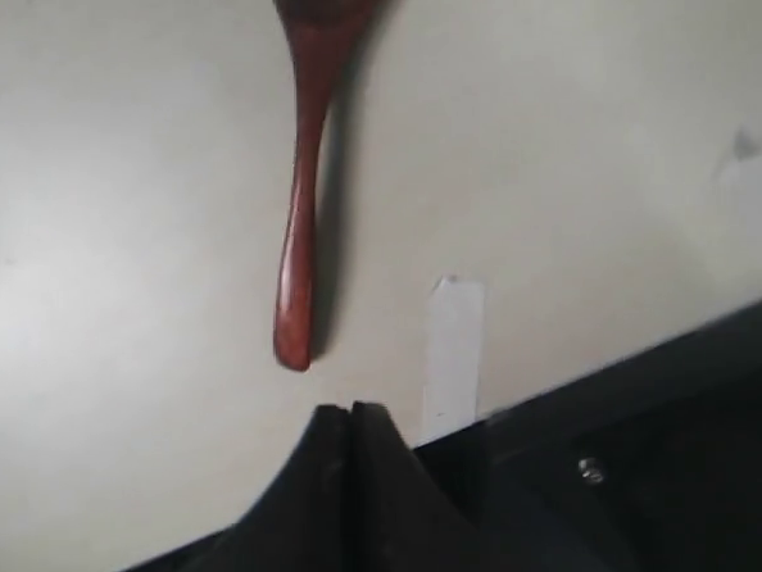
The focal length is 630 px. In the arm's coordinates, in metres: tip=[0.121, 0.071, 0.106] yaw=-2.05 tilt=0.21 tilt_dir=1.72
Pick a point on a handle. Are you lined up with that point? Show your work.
Handle: at (295, 287)
Going straight down, the gripper lands at: (406, 225)
Error right in the image ≈ -0.036 m
Error up in the image ≈ -0.021 m
Image right, in the arm's axes = (cos(yaw), sin(yaw)) = (cos(-2.05), sin(-2.05)) = (-0.461, -0.887)
Image up, in the arm's axes = (-sin(yaw), cos(yaw)) = (0.887, -0.461)
Move = error right · image right + error up · image up = -0.036 · (-0.461, -0.887) + (-0.021) · (0.887, -0.461) = (-0.002, 0.042) m
New position = tip + move = (0.121, 0.071) + (-0.002, 0.042) = (0.119, 0.113) m
Length of the move = √((-0.002)² + 0.042²) = 0.042 m
Lined up (within 0.02 m)? 0.042 ≥ 0.02, so no
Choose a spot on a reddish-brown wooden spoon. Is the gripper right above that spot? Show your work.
Reddish-brown wooden spoon: at (323, 28)
Going straight down, the gripper lands at: (406, 225)
Error right in the image ≈ -0.027 m
Error up in the image ≈ 0.064 m
Image right, in the arm's axes = (cos(yaw), sin(yaw)) = (cos(-2.05), sin(-2.05)) = (-0.461, -0.887)
Image up, in the arm's axes = (-sin(yaw), cos(yaw)) = (0.887, -0.461)
Move = error right · image right + error up · image up = -0.027 · (-0.461, -0.887) + 0.064 · (0.887, -0.461) = (0.069, -0.006) m
New position = tip + move = (0.121, 0.071) + (0.069, -0.006) = (0.190, 0.065) m
Length of the move = √(0.069² + (-0.006)²) = 0.069 m
Lined up (within 0.02 m)? 0.069 ≥ 0.02, so no
